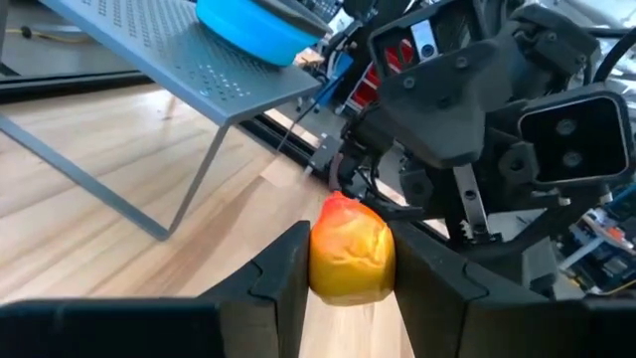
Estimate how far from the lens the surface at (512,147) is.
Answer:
It's about 0.174 m away.
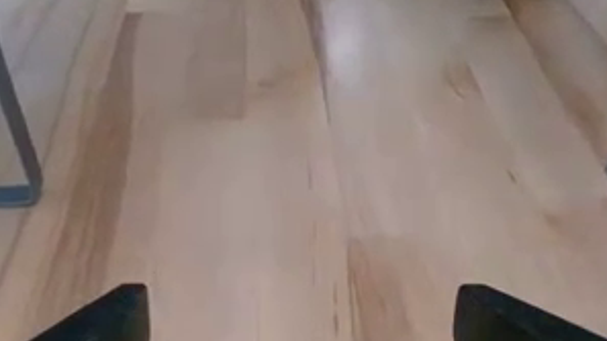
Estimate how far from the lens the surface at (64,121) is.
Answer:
It's about 0.392 m away.
